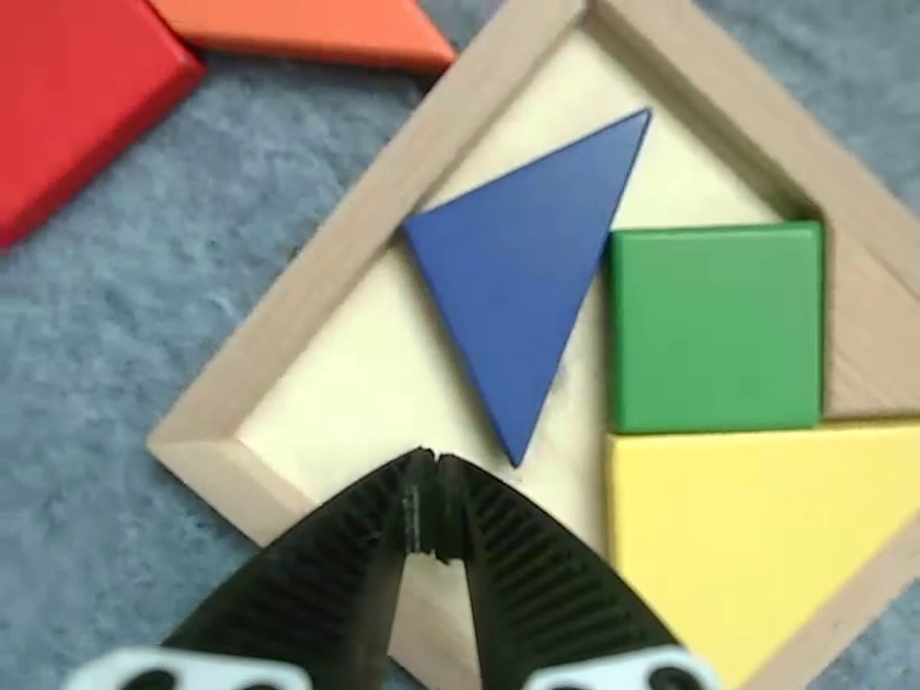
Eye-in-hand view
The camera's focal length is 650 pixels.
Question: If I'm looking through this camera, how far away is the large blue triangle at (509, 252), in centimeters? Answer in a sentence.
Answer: The z-distance from the camera to the large blue triangle at (509, 252) is 11.4 cm.

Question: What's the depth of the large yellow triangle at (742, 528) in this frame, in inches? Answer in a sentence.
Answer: The distance between the lens and the large yellow triangle at (742, 528) is 4.5 in.

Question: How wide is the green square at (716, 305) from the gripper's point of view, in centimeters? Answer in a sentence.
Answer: The real-world width of the green square at (716, 305) is close to 3.5 cm.

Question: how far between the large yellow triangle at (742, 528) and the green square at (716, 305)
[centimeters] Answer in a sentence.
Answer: The segment joining the large yellow triangle at (742, 528) and the green square at (716, 305) has a length of 4.0 cm.

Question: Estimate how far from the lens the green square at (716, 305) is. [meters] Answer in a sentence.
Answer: The estimated depth of the green square at (716, 305) from the camera is 0.111 m.

